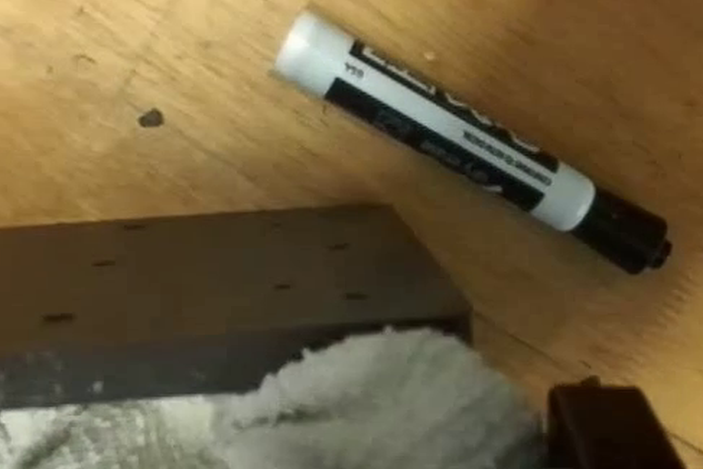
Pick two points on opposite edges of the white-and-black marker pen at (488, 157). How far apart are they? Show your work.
Physical span ≈ 11.8 cm
Endpoints: (286, 38), (662, 261)
Span in pixels = √((662 − 286)² + (261 − 38)²) = 437 px
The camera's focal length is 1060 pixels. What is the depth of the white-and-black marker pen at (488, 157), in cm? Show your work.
Distance = focal length × physical span / span in pixels = 1060 × 11.8 / 437 = 28.6 cm
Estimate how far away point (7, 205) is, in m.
0.285
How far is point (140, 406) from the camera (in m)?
0.207
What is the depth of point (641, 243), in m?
0.292
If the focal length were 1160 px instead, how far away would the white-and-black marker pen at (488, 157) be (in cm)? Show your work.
Distance = focal length × physical span / span in pixels = 1160 × 11.8 / 437 = 31.3 cm
